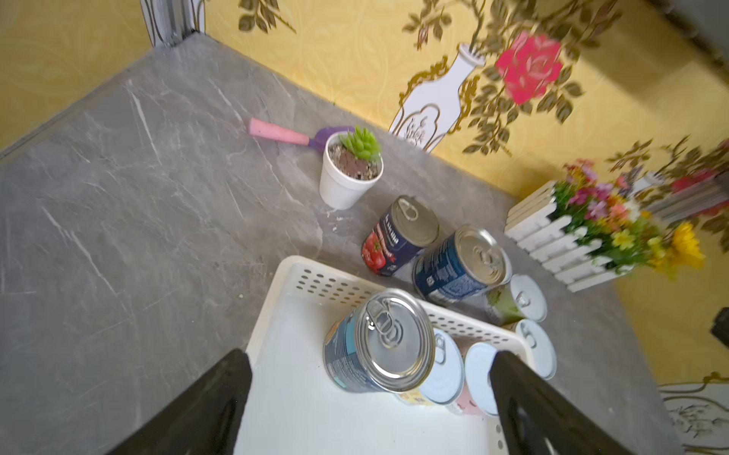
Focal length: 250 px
Determine the axial distance between the fingertips and the blue can at (379, 342). [cm] Round it. 10
gripper to the blue can at (379, 342): go left or go right? right
